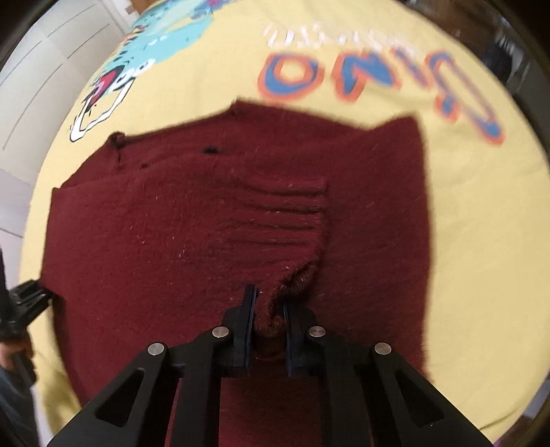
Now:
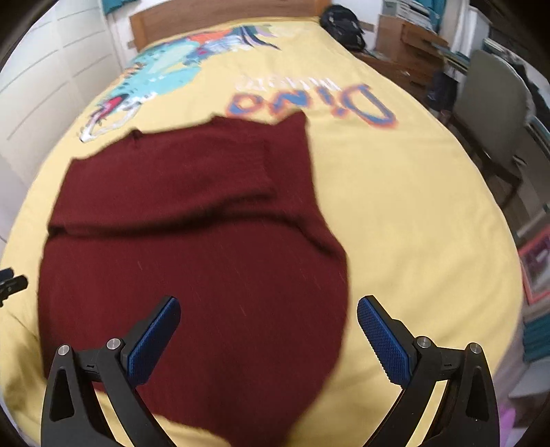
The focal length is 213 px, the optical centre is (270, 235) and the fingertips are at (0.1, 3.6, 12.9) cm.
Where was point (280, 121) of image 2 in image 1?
[375, 125]
